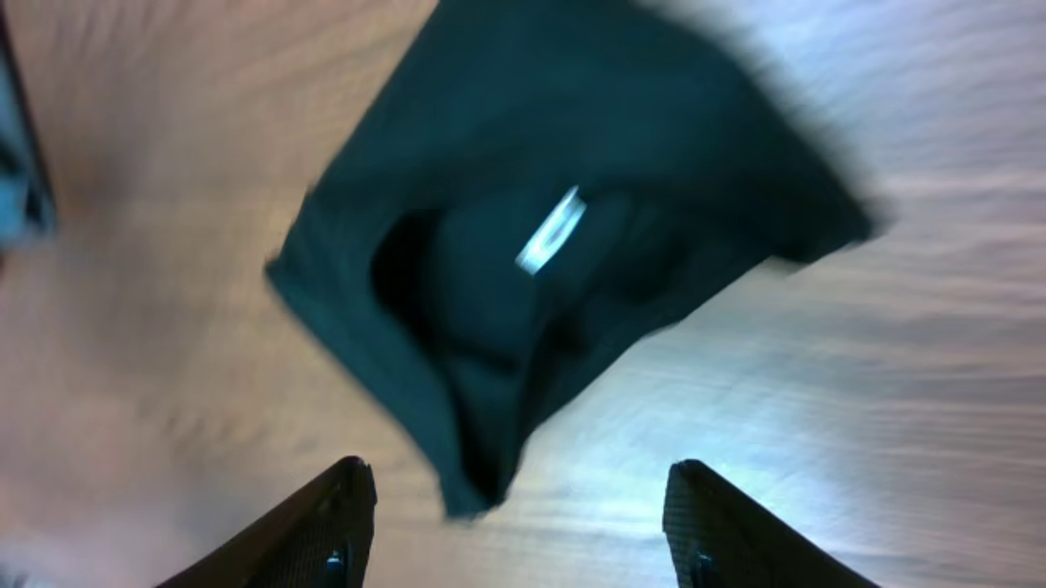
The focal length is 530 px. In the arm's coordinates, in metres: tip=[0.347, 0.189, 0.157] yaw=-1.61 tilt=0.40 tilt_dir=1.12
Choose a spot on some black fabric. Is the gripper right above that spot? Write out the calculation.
Black fabric: at (553, 95)
Going straight down, the gripper lands at: (646, 283)
Gap right in the picture: about -0.045 m
Gap up in the picture: about 0.078 m
Picture right, in the arm's axes = (cos(yaw), sin(yaw)) = (cos(-1.61), sin(-1.61)) = (-0.039, -0.999)
Picture up, in the arm's axes = (-sin(yaw), cos(yaw)) = (0.999, -0.039)
Move = gap right * picture right + gap up * picture up = -0.045 * (-0.039, -0.999) + 0.078 * (0.999, -0.039) = (0.080, 0.042) m
Target = tip + move = (0.347, 0.189) + (0.080, 0.042) = (0.427, 0.231) m
Distance to move = sqrt(0.080^2 + 0.042^2) = 0.090 m
Lined up (within 0.02 m)? 0.090 >= 0.02, so no
